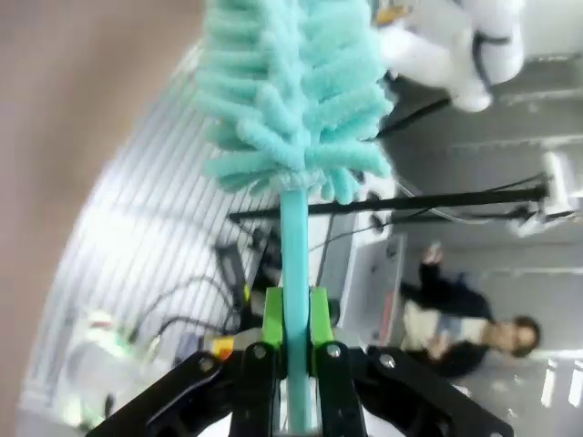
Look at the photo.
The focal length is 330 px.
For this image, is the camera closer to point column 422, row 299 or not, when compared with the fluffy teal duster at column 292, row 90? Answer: No
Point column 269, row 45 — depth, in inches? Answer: 3.6 inches
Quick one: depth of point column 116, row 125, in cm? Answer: 45.1 centimeters
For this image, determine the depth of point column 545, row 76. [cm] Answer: 235.6 centimeters
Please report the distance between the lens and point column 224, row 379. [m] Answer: 0.096 meters
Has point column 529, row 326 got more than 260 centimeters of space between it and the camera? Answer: No
